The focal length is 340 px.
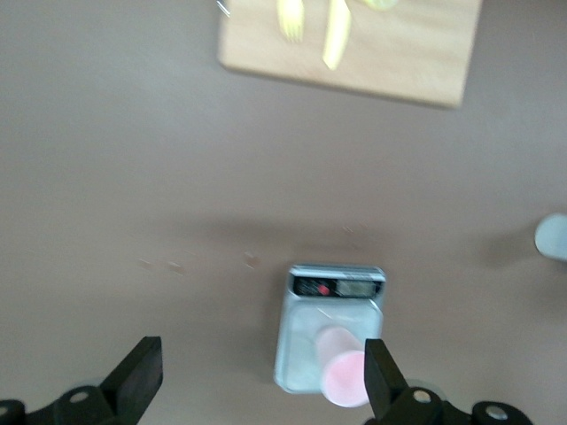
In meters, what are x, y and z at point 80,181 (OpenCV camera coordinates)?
(-0.264, -0.045, 0.437)

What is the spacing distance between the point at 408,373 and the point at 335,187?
1.145 feet

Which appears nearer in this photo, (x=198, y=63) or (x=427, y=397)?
(x=427, y=397)

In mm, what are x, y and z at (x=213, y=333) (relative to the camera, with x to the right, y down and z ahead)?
(-109, 174, 510)

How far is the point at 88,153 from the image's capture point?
43.2 centimetres

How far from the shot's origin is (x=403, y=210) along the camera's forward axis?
51.6 cm

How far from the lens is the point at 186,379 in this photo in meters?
0.519

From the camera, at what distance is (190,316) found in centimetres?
49.9

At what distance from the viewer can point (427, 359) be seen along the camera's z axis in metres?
0.579

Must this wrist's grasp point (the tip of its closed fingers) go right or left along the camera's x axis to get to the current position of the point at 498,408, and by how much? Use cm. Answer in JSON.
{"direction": "right", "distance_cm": 7.0}

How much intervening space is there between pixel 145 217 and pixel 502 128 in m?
0.534

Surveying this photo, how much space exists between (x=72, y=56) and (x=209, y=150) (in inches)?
7.58

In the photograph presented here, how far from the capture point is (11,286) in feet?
1.480

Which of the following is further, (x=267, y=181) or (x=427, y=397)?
(x=267, y=181)

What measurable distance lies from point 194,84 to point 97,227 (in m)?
0.226

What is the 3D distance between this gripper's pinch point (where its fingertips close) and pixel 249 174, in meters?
0.330

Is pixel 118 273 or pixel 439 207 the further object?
pixel 439 207

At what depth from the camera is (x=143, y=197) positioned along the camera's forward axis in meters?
0.454

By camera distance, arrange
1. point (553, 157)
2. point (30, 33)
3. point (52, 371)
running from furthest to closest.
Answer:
1. point (553, 157)
2. point (52, 371)
3. point (30, 33)

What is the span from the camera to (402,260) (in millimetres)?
533

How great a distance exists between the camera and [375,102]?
474 millimetres

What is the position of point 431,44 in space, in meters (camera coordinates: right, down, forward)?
(0.194, -0.231, 0.457)

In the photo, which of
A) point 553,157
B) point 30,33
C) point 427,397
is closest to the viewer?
point 427,397

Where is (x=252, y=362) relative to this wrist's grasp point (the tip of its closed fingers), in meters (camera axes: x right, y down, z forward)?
(-0.043, 0.164, 0.366)

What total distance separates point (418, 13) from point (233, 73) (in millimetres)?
255

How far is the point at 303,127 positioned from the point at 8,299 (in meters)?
0.457

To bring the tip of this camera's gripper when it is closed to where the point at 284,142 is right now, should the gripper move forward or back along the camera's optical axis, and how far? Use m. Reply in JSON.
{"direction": "forward", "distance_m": 0.303}
